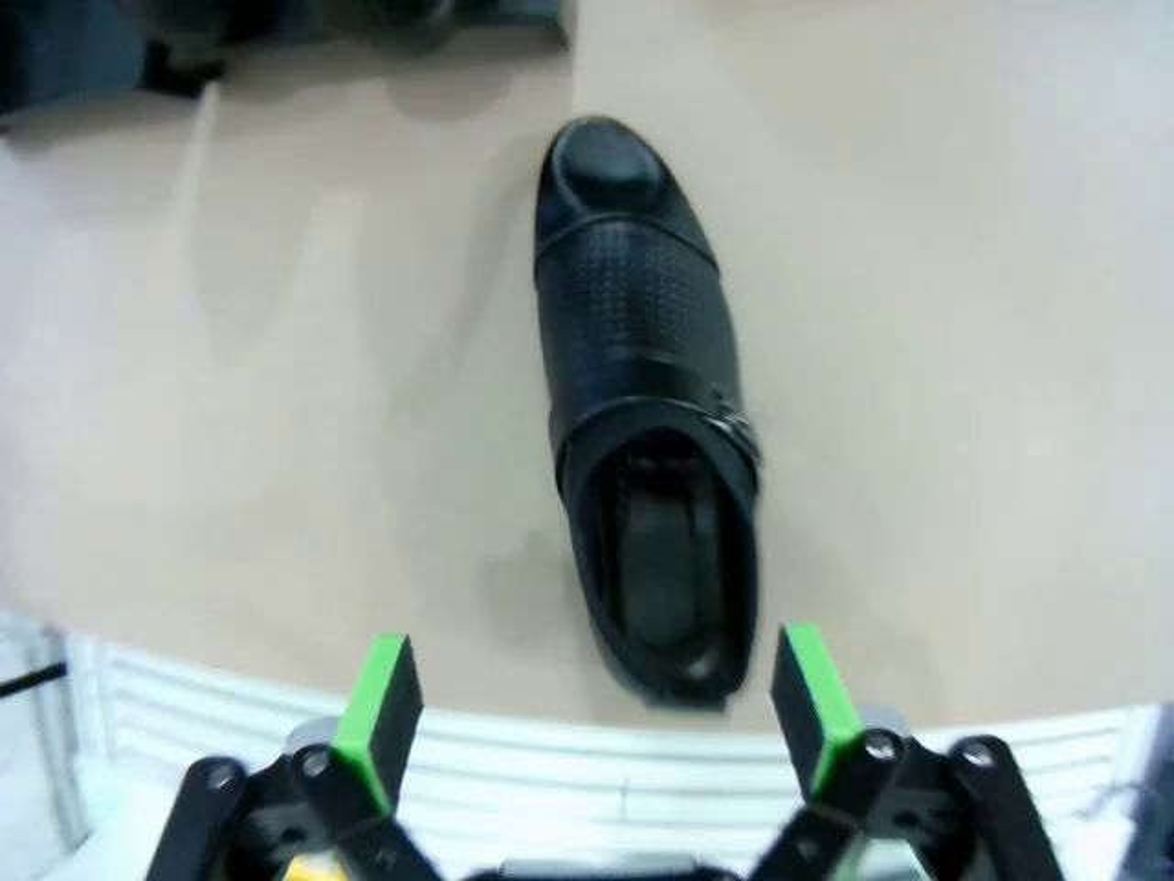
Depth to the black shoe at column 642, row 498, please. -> Roughly 24.1 centimetres
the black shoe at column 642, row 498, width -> Roughly 7.7 centimetres
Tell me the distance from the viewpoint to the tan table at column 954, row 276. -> Roughly 31.3 centimetres
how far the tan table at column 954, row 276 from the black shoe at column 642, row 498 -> Roughly 22.3 centimetres
